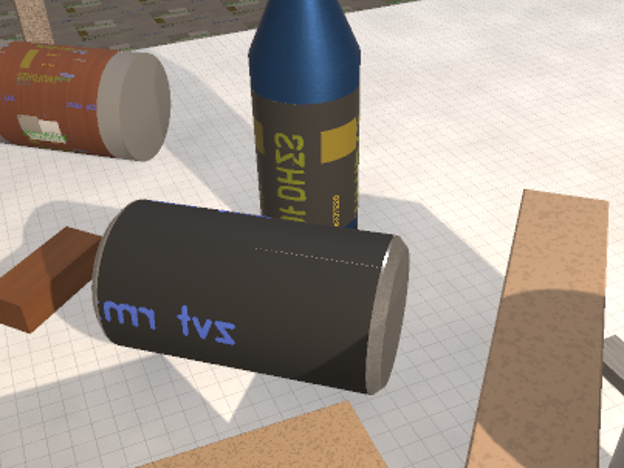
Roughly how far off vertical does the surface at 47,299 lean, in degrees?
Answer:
0 degrees
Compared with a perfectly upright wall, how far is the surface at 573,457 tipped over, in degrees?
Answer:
90 degrees
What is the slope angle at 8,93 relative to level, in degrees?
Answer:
64 degrees
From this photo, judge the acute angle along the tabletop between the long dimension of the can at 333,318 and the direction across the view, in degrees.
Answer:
16 degrees
